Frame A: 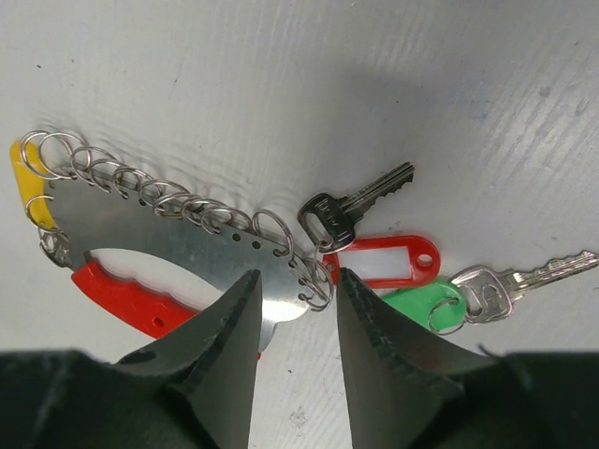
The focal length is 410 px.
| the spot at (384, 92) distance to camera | 5.6 in |
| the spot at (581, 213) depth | 5.5 in |
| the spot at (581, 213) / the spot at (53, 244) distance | 10.3 in |
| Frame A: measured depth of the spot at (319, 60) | 5.7 in |
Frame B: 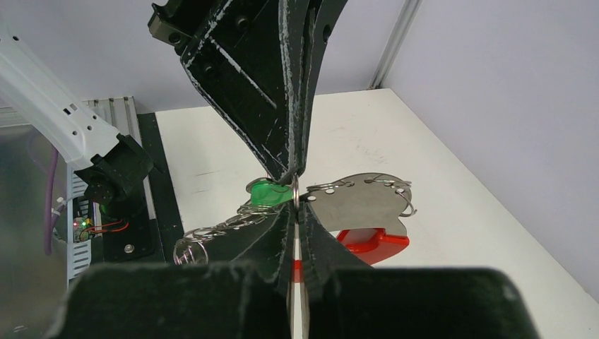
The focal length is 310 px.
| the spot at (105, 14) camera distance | 22.6 in |
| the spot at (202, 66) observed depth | 6.4 in |
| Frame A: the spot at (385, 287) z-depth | 6.8 in |
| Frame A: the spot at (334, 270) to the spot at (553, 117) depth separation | 2.0 in |
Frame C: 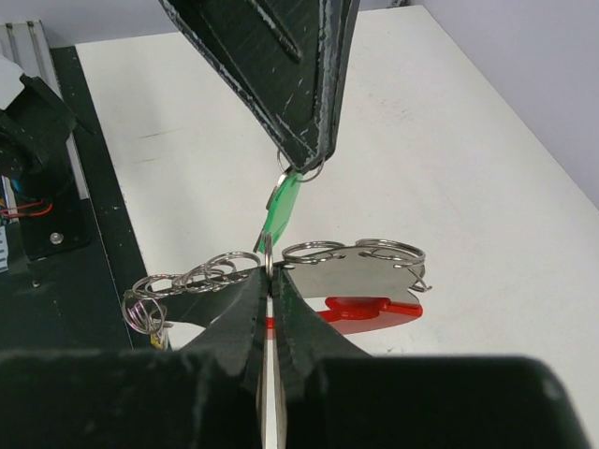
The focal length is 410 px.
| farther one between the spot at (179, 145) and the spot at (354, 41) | the spot at (354, 41) |
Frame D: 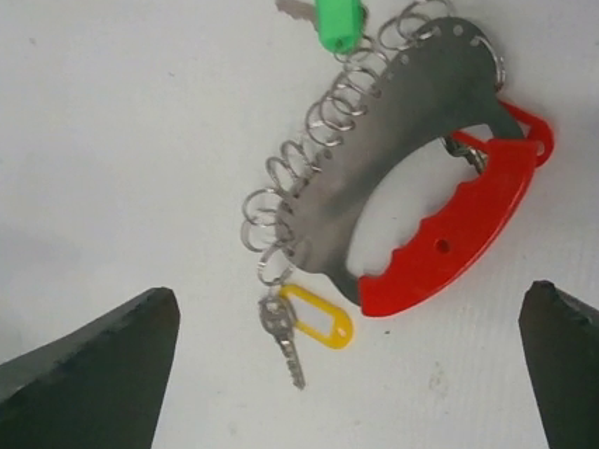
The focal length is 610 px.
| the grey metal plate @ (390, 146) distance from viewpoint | 10.9 in |
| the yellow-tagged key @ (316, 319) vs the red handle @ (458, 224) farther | the yellow-tagged key |
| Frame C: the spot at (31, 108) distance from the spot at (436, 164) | 22.0 in |
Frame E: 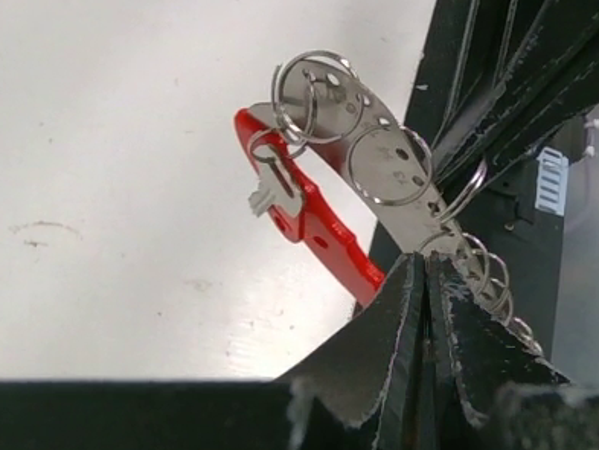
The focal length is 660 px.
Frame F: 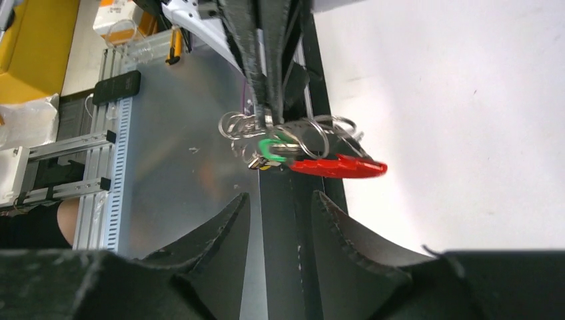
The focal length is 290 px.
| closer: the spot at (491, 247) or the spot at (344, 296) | the spot at (344, 296) |
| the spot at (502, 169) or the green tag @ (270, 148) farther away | the spot at (502, 169) |
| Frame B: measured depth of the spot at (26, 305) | 15.8 in |
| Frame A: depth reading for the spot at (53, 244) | 9.3 in |
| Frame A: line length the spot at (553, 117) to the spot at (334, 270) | 4.0 in |
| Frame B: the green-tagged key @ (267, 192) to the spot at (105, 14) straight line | 24.6 in |
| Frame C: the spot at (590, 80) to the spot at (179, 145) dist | 25.3 in |
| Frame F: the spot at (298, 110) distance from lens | 23.2 in |
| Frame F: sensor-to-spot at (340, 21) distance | 26.1 in |
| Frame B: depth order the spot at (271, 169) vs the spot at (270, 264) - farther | the spot at (271, 169) |
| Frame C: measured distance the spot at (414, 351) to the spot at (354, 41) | 22.5 in |
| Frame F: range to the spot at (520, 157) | 19.0 in |
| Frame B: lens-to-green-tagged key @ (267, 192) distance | 6.4 in |
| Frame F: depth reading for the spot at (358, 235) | 3.5 in |
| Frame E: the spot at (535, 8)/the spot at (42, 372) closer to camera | the spot at (535, 8) |
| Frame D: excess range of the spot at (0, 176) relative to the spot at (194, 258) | 4.2 in |
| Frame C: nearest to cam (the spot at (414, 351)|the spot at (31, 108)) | the spot at (31, 108) |
